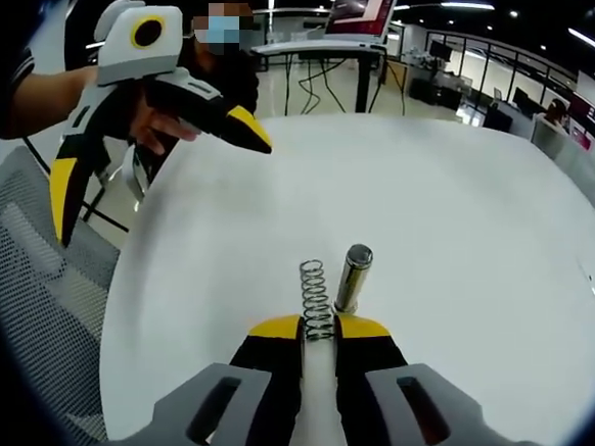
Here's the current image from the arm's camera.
With the point at (x=398, y=238) as zero, what's the depth of the point at (x=327, y=165), in centimetres? No need to be exact.
Answer:
8 cm
With the point at (x=468, y=266) as zero, what's the depth of the point at (x=336, y=172), in centimetres? No need to be exact.
Answer:
10 cm
With the point at (x=367, y=262) as zero, what's the depth of the point at (x=408, y=81), in centimetres? No need to be exact.
Answer:
301 cm
Roughly how far is the point at (x=468, y=266) from the point at (x=207, y=268) in the actual scene, in centimetres? No need to be exact.
Answer:
21 cm
Looking at this photo, what's the depth of the point at (x=207, y=268), in centimetres? No need to be exact.
Answer:
15 cm
How far is the point at (x=327, y=165) from the point at (x=336, y=172), in centimetres? No need to be exact.
Answer:
2 cm
